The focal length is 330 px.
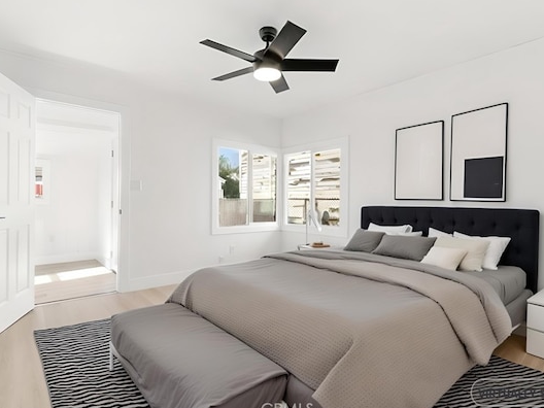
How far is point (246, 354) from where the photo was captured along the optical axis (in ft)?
5.47

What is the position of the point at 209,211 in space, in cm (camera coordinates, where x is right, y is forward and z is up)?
(-90, 482, -11)

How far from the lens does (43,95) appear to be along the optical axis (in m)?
3.43

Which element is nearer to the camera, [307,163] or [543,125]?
[543,125]

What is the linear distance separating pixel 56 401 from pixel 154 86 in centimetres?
341

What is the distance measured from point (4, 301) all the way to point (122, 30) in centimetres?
254

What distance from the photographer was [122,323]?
214 cm

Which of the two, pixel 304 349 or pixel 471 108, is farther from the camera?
pixel 471 108

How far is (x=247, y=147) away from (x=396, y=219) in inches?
99.3

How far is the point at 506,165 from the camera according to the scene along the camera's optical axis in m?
3.08

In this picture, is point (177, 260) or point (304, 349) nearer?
point (304, 349)

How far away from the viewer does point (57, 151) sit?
18.8 feet

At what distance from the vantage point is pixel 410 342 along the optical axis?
1.66 m

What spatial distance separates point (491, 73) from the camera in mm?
3170

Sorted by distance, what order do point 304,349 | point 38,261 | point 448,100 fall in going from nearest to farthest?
1. point 304,349
2. point 448,100
3. point 38,261

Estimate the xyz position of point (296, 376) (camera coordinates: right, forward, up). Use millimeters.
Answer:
(112, 1570, -803)

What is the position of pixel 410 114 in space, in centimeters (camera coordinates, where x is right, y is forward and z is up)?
(161, 387, 104)

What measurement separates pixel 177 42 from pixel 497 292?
3295 millimetres

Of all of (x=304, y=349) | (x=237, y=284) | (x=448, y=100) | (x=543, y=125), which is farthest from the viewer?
(x=448, y=100)

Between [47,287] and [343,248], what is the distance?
12.2 ft

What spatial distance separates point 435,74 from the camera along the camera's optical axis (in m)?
3.60

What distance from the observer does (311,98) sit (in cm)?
459

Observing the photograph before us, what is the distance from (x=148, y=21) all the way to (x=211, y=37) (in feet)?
1.71
